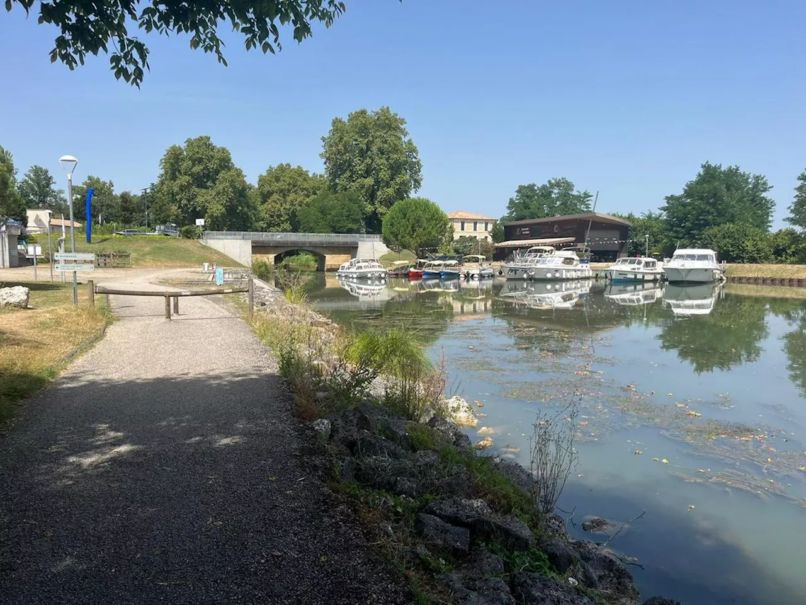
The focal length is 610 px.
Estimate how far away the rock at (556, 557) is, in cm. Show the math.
Endpoints: (542, 538), (567, 571)
Real size: about 32.4 cm
Size in the image = sqrt((567 - 542)^2 + (571 - 538)^2) = 41 px
Distance from the camera = focal length * real size / size in the image = 610 * 32.4 / 41 = 482.0 cm
